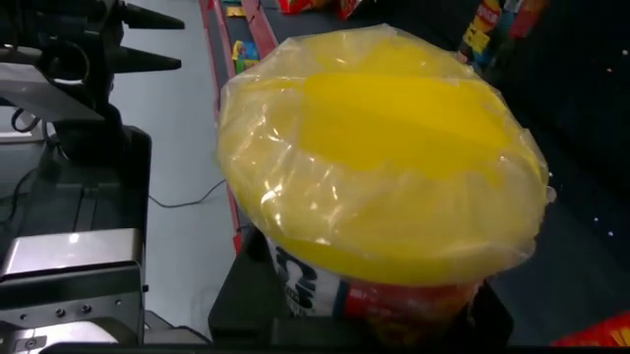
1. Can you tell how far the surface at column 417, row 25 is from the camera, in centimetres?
63.6 centimeters
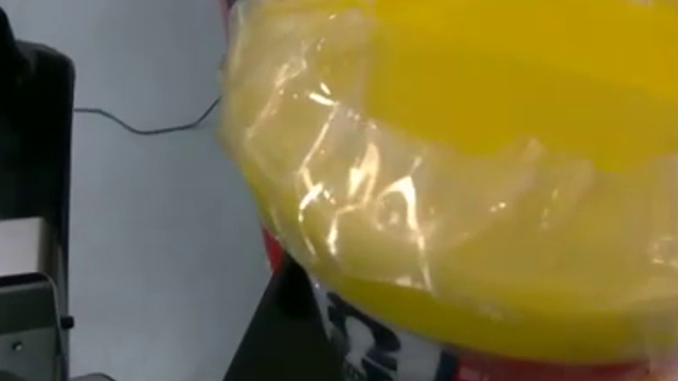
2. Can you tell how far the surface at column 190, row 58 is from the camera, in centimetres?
155.4 centimeters
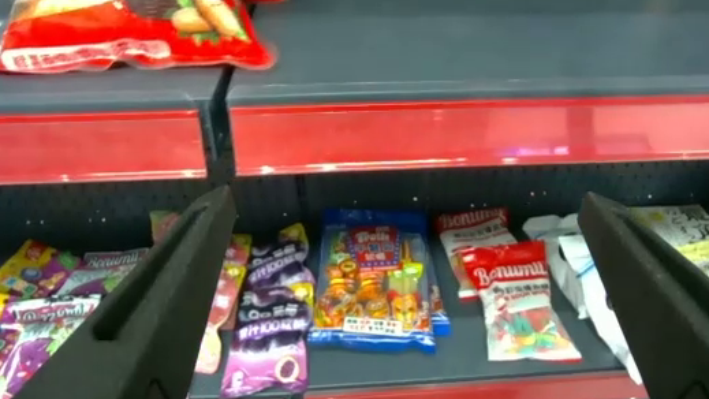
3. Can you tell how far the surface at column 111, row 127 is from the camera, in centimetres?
26.5 centimeters
